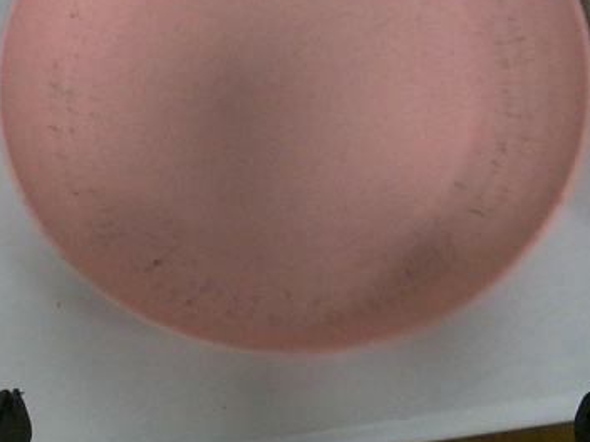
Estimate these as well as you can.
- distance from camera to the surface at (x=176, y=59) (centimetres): 28.3
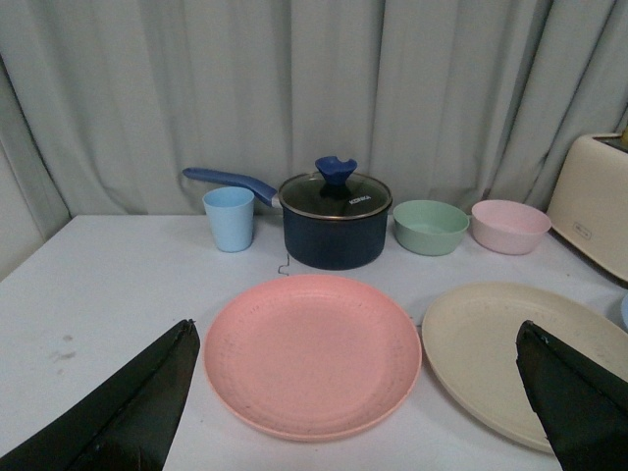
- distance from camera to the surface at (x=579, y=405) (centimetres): 7.9
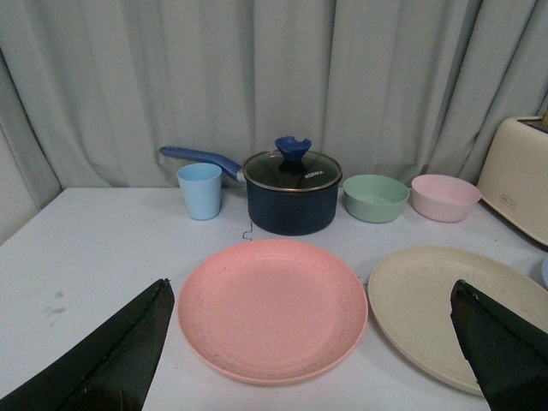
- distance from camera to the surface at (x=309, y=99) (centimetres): 60.5
